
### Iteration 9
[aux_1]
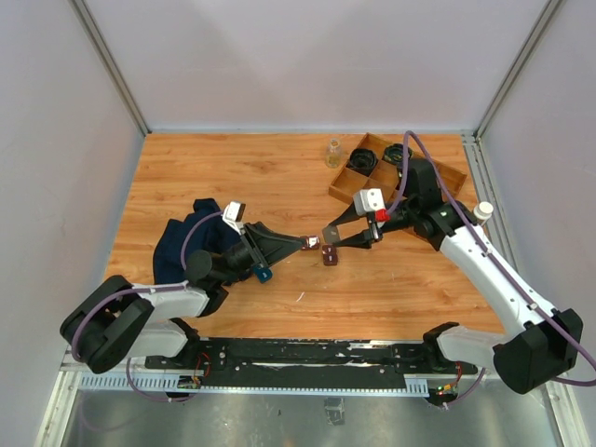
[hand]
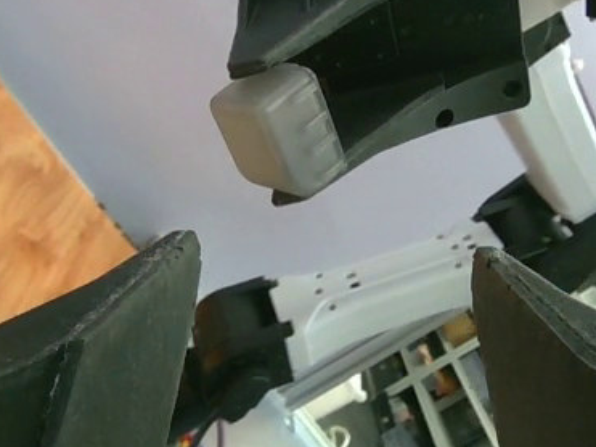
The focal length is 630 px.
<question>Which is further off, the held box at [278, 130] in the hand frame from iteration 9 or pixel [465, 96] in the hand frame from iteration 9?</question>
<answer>Looks like pixel [465, 96] in the hand frame from iteration 9.</answer>

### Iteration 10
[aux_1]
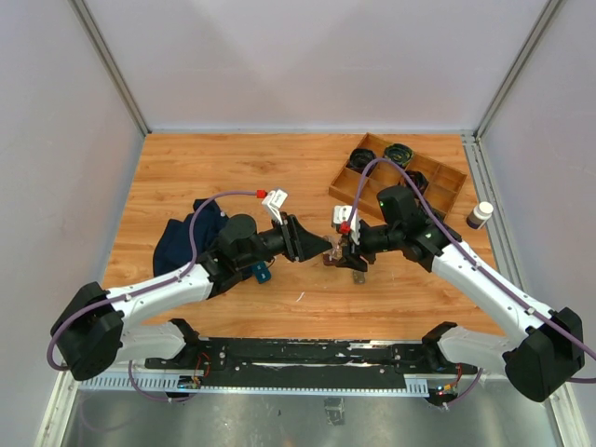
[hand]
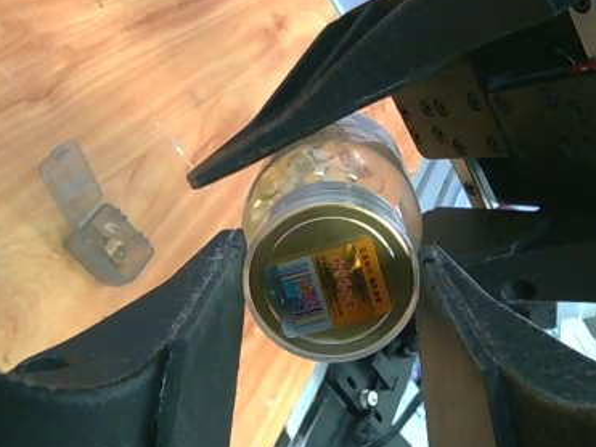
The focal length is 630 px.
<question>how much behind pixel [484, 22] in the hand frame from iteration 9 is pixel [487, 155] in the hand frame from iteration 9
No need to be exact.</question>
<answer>Around 57 cm deeper.</answer>
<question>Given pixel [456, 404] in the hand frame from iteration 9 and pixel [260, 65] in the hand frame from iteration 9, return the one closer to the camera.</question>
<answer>Pixel [260, 65] in the hand frame from iteration 9 is nearer.</answer>
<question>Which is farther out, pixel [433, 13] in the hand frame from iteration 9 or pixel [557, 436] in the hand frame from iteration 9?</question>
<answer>I think pixel [433, 13] in the hand frame from iteration 9.</answer>
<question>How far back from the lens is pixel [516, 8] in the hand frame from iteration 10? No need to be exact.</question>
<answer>Pixel [516, 8] in the hand frame from iteration 10 sits about 13 cm away.</answer>
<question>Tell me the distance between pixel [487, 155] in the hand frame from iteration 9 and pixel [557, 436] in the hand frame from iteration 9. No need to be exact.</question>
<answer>Around 77 cm.</answer>
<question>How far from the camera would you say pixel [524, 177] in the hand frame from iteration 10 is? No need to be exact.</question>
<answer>19 cm.</answer>
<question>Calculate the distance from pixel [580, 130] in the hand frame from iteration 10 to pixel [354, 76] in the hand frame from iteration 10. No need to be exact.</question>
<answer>6 cm</answer>
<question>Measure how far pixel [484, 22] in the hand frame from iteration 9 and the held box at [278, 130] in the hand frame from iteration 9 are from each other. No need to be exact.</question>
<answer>Close to 12 cm.</answer>
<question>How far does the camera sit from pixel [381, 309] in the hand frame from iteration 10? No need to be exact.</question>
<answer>10 cm, roughly.</answer>
